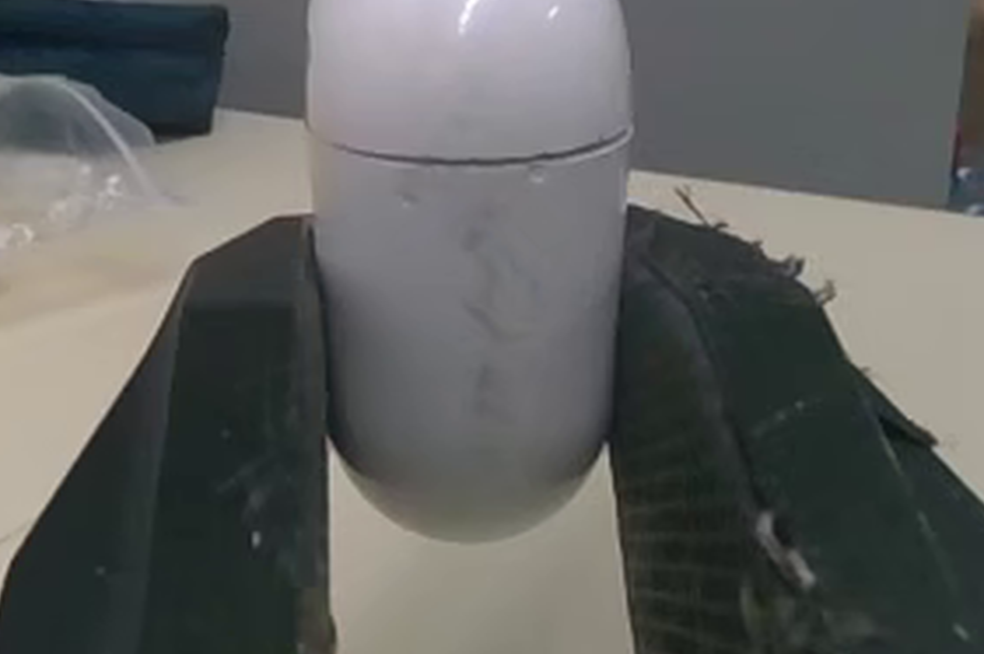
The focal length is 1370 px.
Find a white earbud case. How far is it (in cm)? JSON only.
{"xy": [463, 190], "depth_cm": 8.0}
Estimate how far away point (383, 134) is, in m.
0.08
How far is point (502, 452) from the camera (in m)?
0.08
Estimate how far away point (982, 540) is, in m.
0.06
